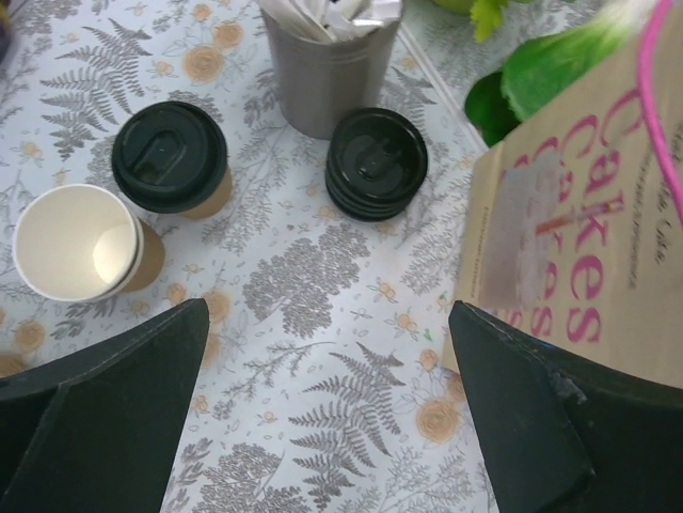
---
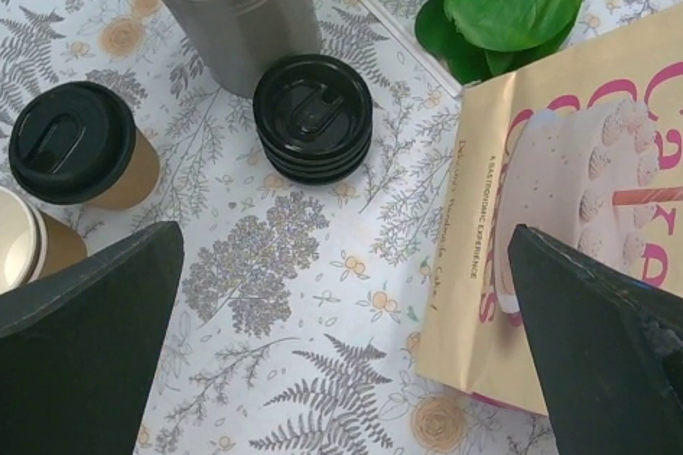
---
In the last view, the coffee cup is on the left.
